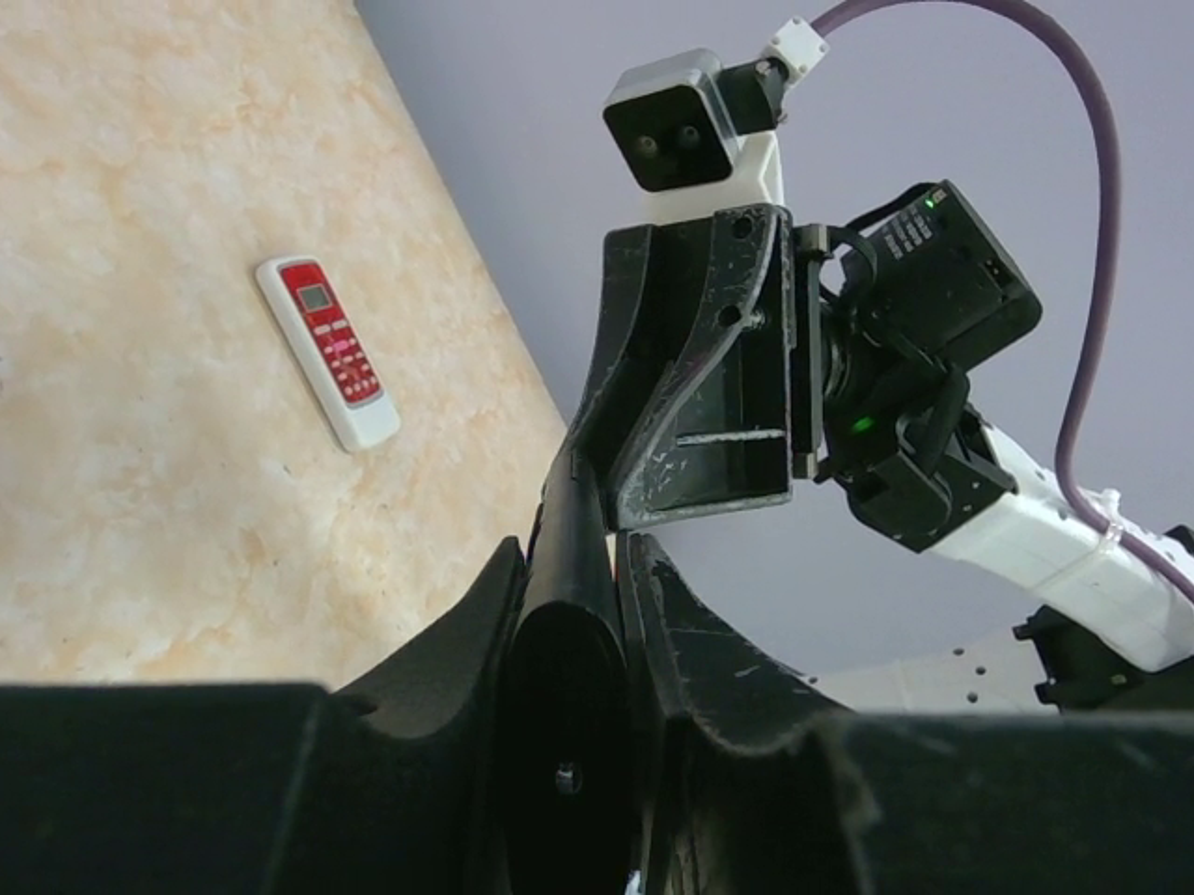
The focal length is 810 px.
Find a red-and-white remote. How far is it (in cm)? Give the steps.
Position in the image: (293, 280)
Edge pixels: (281, 258), (377, 442)
Span in the image = √((377 - 281)² + (442 - 258)²) = 208 px
Actual span ≈ 13.2 cm
Distance = focal length × actual span / span in the image = 810 × 13.2 / 208 = 51.4 cm
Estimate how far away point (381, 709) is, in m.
0.07
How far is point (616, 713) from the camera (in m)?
0.09
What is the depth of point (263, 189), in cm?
54.6
